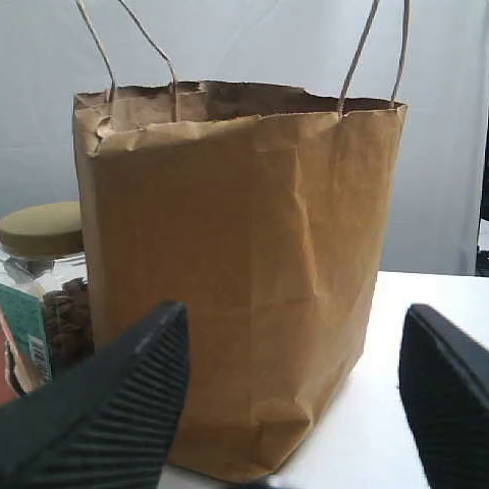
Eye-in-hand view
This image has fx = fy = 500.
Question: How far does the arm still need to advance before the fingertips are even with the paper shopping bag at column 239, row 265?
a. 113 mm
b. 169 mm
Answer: b

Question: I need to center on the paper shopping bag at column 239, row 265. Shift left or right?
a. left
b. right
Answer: a

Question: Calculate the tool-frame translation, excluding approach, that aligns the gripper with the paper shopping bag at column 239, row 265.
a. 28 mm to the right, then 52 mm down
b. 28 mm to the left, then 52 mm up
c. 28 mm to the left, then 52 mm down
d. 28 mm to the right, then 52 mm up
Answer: c

